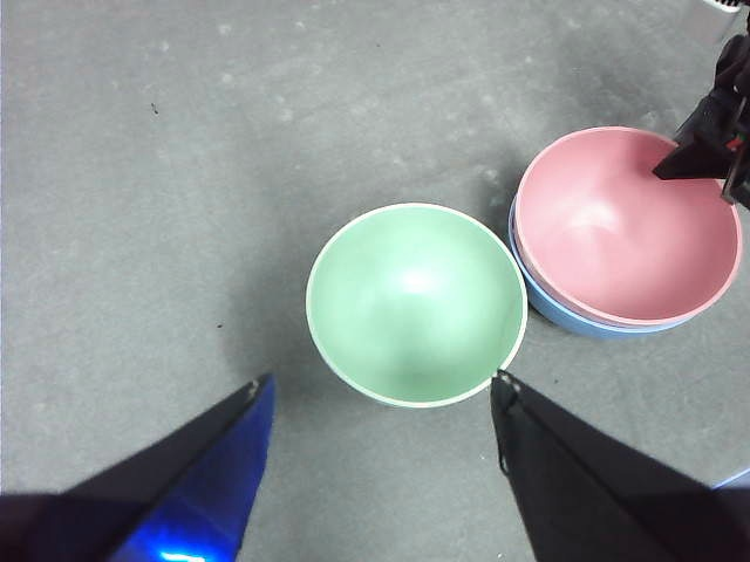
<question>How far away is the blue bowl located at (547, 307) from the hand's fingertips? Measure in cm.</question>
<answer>~27 cm</answer>
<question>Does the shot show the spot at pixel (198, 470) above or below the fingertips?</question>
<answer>below</answer>
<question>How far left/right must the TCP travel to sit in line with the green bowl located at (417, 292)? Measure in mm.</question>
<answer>28 mm to the right</answer>
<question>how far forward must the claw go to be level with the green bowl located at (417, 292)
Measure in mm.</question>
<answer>~290 mm</answer>
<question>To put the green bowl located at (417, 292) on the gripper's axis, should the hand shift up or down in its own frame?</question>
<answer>down</answer>
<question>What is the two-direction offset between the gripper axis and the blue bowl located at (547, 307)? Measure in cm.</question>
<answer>12 cm to the right / 8 cm down</answer>
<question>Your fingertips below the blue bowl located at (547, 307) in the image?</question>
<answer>yes</answer>
